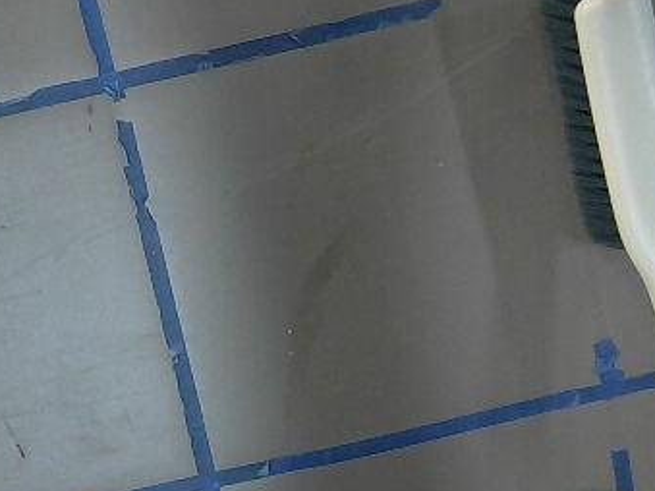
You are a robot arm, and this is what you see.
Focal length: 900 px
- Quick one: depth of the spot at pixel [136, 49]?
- 470 mm
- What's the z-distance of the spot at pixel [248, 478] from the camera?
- 532 mm
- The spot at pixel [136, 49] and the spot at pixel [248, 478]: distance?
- 256 mm
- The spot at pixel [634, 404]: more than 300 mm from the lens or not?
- Yes
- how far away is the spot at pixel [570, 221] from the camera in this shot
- 524 mm
